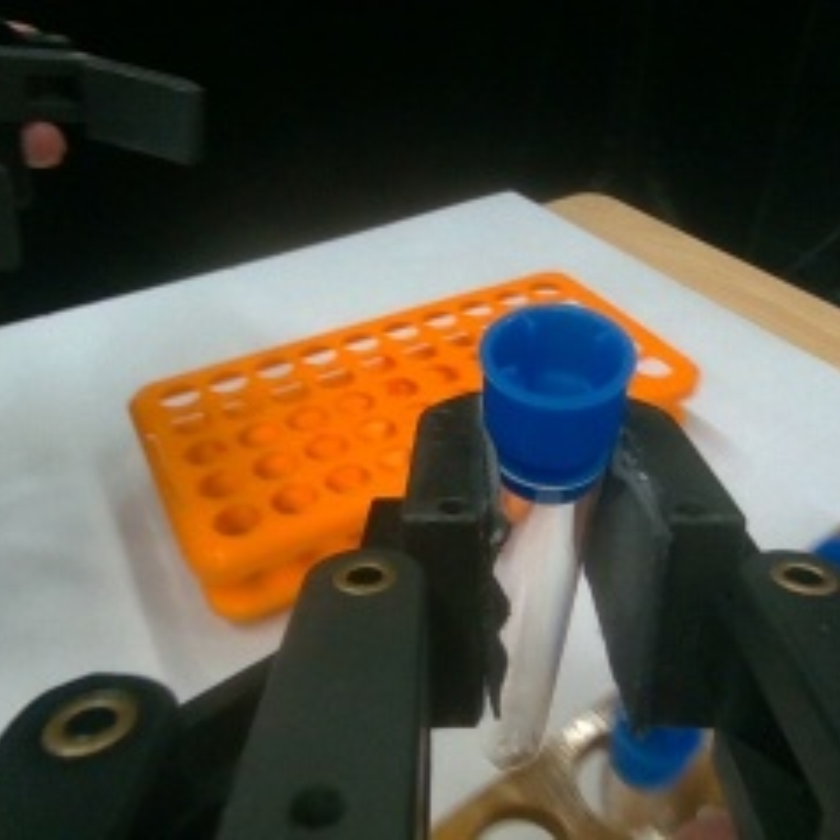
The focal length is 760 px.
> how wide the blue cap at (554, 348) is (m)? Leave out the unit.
0.013
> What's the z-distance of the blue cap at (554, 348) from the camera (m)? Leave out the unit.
0.072
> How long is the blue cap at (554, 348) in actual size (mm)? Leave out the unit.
19
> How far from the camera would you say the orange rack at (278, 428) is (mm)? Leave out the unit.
326
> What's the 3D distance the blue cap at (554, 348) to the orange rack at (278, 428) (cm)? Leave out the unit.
26.9
